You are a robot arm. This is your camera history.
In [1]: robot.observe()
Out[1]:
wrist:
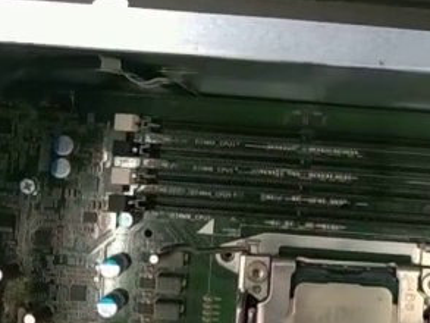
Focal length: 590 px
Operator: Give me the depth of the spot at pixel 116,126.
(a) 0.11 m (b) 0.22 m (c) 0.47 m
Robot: (b)
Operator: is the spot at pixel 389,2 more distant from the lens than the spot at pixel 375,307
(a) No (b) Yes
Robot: (a)
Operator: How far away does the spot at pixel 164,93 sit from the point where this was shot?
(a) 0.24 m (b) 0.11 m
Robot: (a)
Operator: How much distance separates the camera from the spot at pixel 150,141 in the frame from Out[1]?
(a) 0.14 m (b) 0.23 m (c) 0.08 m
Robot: (b)
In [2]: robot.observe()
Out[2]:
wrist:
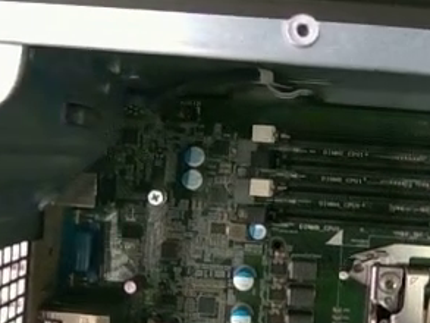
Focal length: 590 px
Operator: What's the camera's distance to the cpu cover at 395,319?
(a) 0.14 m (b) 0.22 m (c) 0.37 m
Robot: (b)
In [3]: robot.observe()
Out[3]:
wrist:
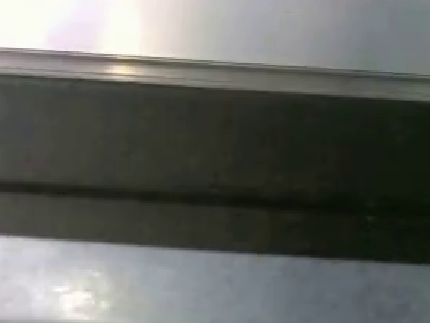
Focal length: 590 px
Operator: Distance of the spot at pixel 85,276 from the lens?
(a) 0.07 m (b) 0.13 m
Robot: (b)
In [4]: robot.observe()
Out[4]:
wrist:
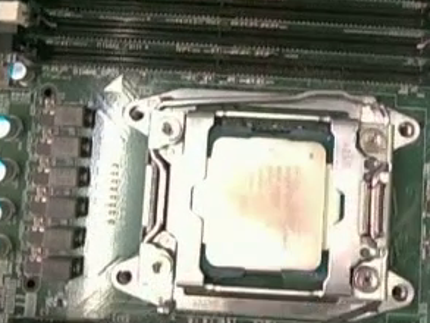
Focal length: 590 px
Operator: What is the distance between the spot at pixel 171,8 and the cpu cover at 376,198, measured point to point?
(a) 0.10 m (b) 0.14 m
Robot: (a)
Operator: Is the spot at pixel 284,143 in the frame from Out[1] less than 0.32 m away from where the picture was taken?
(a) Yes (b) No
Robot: (a)
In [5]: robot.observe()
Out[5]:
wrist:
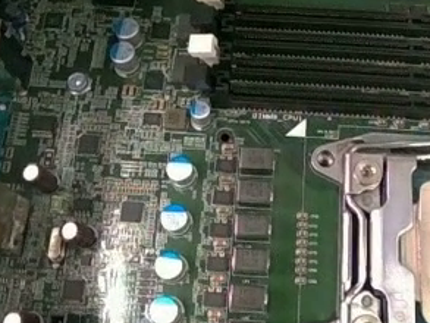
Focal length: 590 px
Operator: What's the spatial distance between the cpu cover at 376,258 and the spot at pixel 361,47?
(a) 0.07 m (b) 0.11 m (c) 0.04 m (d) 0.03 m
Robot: (a)
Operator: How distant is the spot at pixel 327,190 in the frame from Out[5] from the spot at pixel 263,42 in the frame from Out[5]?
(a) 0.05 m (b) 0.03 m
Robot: (a)
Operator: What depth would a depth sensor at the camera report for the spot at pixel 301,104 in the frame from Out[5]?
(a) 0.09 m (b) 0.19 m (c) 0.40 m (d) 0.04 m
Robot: (b)
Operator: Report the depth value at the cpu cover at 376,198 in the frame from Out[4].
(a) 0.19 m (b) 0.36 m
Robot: (a)
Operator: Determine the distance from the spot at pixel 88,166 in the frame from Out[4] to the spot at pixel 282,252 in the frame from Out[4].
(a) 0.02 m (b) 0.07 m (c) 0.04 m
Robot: (b)
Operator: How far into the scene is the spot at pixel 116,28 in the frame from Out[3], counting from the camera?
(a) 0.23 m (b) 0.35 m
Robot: (a)
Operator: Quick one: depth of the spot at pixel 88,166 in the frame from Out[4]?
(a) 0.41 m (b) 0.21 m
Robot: (b)
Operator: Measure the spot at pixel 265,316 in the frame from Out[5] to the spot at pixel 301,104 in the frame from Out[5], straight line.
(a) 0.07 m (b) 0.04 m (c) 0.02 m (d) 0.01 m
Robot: (a)
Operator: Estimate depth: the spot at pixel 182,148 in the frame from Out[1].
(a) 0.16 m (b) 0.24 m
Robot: (b)
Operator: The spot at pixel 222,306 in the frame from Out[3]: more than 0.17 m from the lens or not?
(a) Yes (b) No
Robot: (b)
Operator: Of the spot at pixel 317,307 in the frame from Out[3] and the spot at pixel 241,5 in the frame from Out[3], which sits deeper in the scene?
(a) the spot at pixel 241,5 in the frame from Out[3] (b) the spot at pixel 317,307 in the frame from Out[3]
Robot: (a)
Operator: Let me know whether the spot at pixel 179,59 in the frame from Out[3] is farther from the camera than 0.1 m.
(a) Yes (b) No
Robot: (a)
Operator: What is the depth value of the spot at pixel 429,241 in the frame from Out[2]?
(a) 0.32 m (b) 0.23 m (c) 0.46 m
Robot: (b)
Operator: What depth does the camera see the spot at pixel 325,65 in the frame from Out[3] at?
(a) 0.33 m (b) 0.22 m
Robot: (b)
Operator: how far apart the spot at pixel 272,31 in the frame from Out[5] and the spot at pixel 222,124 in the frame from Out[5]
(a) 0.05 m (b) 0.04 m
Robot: (b)
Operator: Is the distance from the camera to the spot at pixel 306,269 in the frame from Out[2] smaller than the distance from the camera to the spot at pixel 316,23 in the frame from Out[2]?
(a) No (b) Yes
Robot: (a)
